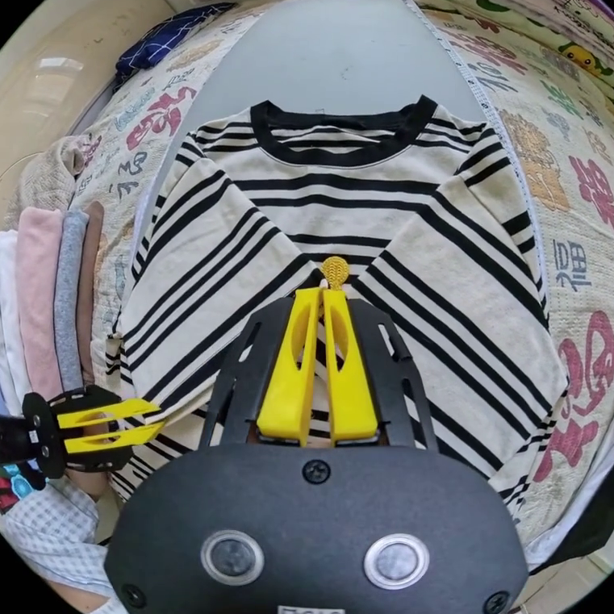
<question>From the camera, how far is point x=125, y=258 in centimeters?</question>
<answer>30</answer>
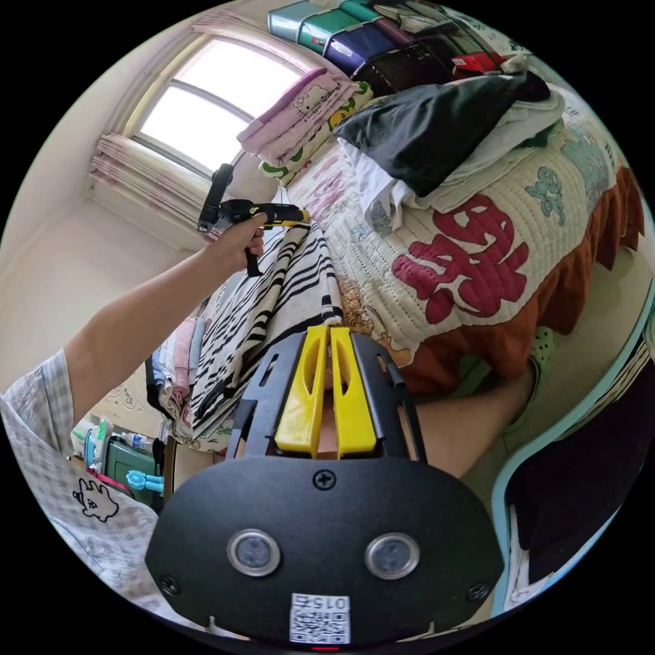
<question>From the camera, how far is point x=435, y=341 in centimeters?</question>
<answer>22</answer>
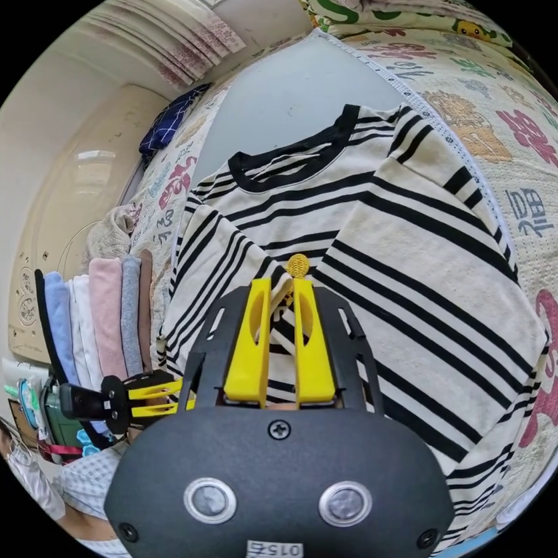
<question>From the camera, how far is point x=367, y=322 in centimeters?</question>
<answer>15</answer>
